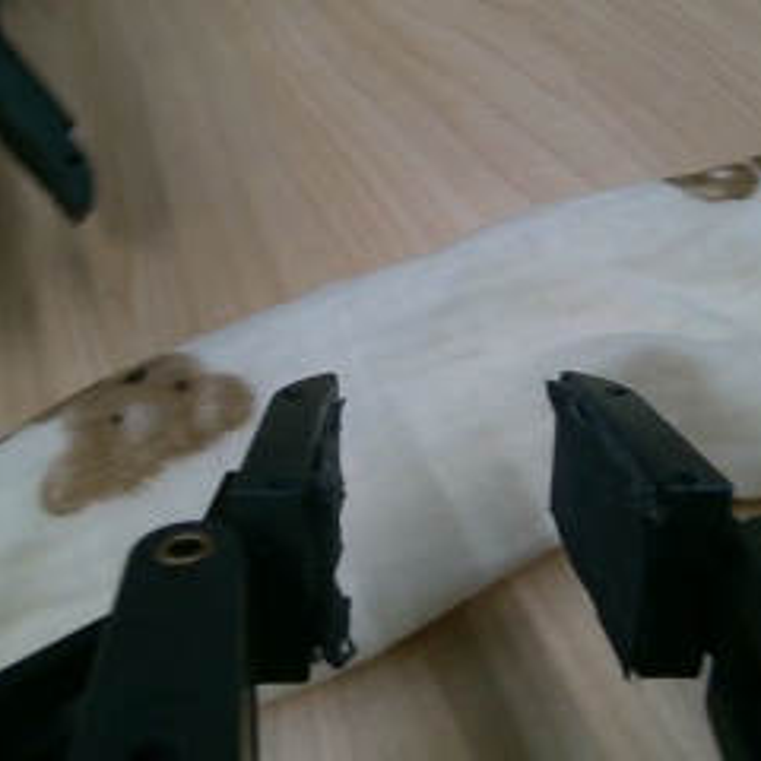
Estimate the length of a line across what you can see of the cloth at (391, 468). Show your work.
Physical span ≈ 7.3 cm
Edge pixels: (342, 284), (432, 621)
Span in pixels = sqrt((432 - 342)^2 + (621 - 284)^2) = 349 px
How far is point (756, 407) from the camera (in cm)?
13.4
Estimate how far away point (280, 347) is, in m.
0.14
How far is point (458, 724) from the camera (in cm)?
11.8
